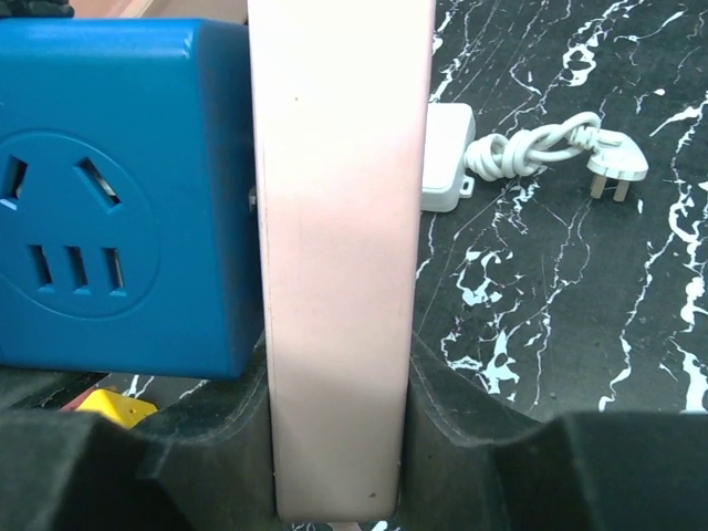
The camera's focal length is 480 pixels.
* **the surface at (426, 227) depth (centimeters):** 34.9
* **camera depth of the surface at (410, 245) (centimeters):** 8.3
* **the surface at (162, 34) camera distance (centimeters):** 6.4
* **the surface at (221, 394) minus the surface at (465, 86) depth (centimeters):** -30.9
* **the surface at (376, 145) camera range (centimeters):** 7.6
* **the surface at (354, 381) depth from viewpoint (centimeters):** 9.2
